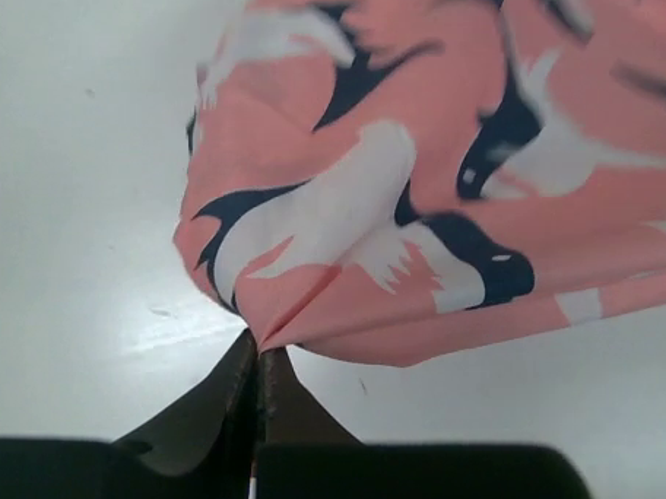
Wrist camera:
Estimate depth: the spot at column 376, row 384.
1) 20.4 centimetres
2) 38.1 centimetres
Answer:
2
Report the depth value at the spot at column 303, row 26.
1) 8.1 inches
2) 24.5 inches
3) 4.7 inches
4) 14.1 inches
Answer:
4
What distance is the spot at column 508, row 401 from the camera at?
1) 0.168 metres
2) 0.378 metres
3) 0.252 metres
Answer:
2
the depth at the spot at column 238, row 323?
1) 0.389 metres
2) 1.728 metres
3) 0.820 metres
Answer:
1
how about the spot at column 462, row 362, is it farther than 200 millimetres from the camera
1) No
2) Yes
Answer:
2
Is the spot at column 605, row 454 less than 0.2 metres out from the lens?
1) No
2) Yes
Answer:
1
